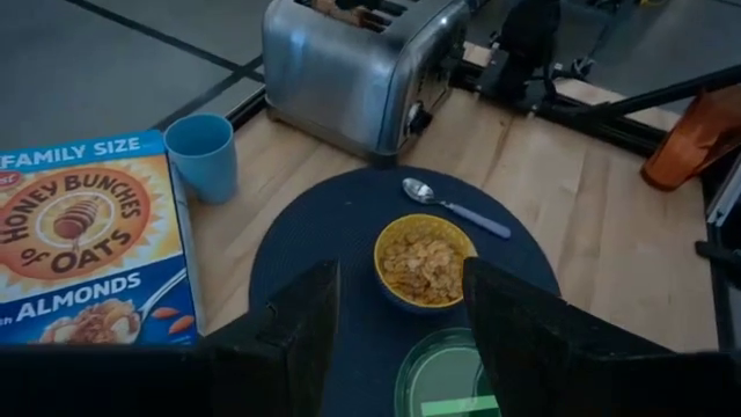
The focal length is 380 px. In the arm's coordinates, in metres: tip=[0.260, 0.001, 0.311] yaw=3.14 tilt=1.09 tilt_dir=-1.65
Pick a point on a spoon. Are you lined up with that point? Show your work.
Spoon: pixel (418, 190)
Spot straight below the gripper: below the picture
Error right in the picture ≈ 0.098 m
Error up in the picture ≈ 0.329 m
Picture right, in the arm's axes = (cos(yaw), sin(yaw)) = (cos(3.14), sin(3.14)) = (-1.000, 0.002)
Picture up, in the arm's axes = (-sin(yaw), cos(yaw)) = (-0.002, -1.000)
Move = error right * picture right + error up * picture up = 0.098 * (-1.000, 0.002) + 0.329 * (-0.002, -1.000) = (-0.099, -0.329) m
Target = tip + move = (0.260, 0.001) + (-0.099, -0.329) = (0.161, -0.328) m
Length of the move = sqrt((-0.099)^2 + (-0.329)^2) = 0.344 m
Lined up (within 0.02 m)? 0.344 >= 0.02, so no
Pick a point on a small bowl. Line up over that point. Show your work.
Small bowl: pixel (425, 225)
Spot straight below the gripper: below the picture
Error right in the picture ≈ 0.094 m
Error up in the picture ≈ 0.240 m
Picture right, in the arm's axes = (cos(yaw), sin(yaw)) = (cos(3.14), sin(3.14)) = (-1.000, 0.002)
Picture up, in the arm's axes = (-sin(yaw), cos(yaw)) = (-0.002, -1.000)
Move = error right * picture right + error up * picture up = 0.094 * (-1.000, 0.002) + 0.240 * (-0.002, -1.000) = (-0.094, -0.240) m
Target = tip + move = (0.260, 0.001) + (-0.094, -0.240) = (0.166, -0.239) m
Length of the move = sqrt((-0.094)^2 + (-0.240)^2) = 0.258 m
Already lined up (within 0.02 m)? 0.258 >= 0.02, so no
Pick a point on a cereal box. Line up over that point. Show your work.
Cereal box: pixel (98, 282)
Spot straight below the gripper: below the picture
Error right in the picture ≈ -0.248 m
Error up in the picture ≈ 0.137 m
Picture right, in the arm's axes = (cos(yaw), sin(yaw)) = (cos(3.14), sin(3.14)) = (-1.000, 0.002)
Picture up, in the arm's axes = (-sin(yaw), cos(yaw)) = (-0.002, -1.000)
Move = error right * picture right + error up * picture up = -0.248 * (-1.000, 0.002) + 0.137 * (-0.002, -1.000) = (0.248, -0.137) m
Target = tip + move = (0.260, 0.001) + (0.248, -0.137) = (0.508, -0.136) m
Length of the move = sqrt(0.248^2 + (-0.137)^2) = 0.283 m
Already lined up (within 0.02 m)? 0.283 >= 0.02, so no
